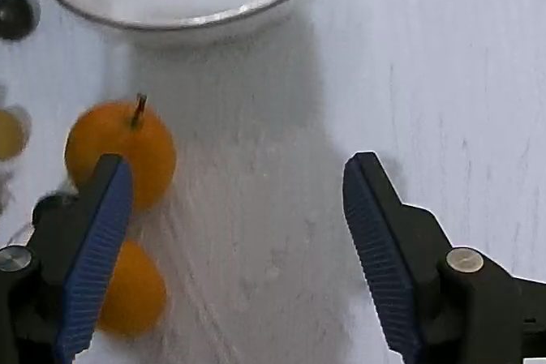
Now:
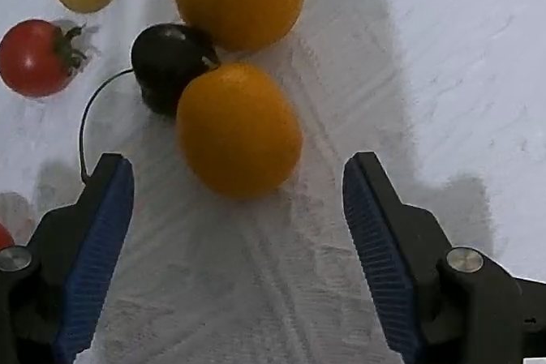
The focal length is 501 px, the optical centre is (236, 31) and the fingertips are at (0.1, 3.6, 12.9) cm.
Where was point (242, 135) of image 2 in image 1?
[121, 288]
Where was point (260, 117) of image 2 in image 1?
[133, 278]
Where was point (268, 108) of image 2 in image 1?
[135, 274]
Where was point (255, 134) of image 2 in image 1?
[130, 289]
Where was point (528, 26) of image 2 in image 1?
[404, 170]
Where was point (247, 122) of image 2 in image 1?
[124, 278]
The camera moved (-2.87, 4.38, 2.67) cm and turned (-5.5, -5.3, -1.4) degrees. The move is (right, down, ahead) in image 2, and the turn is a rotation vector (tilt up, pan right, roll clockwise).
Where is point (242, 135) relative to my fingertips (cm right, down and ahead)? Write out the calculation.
Match in image 1: (121, 288)
Lens distortion: too large to triangulate
Estimated depth ~ 12.5 cm
Right of the camera = (x - centre x) * depth / focal length = (242 - 236) * 12.5 / 501 = 0.1 cm
Down from the camera = (y - centre y) * depth / focal length = (135 - 31) * 12.5 / 501 = 2.6 cm
From the fingertips = (right, down, depth) - fingertips = (0.1, 2.6, 12.5) - (0.1, 3.6, 12.9) = (0.0, -1.0, -0.4) cm
Would the fingertips close on that exact spot? maybe
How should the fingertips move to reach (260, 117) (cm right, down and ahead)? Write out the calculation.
Match in image 1: (133, 278)
Lens distortion: too large to triangulate
Estimated depth ~ 12.6 cm
Right of the camera = (x - centre x) * depth / focal length = (260 - 236) * 12.6 / 501 = 0.6 cm
Down from the camera = (y - centre y) * depth / focal length = (117 - 31) * 12.6 / 501 = 2.2 cm
From the fingertips = (right, down, depth) - fingertips = (0.6, 2.2, 12.6) - (0.1, 3.6, 12.9) = (0.5, -1.4, -0.3) cm
Would the fingertips close on that exact spot? maybe
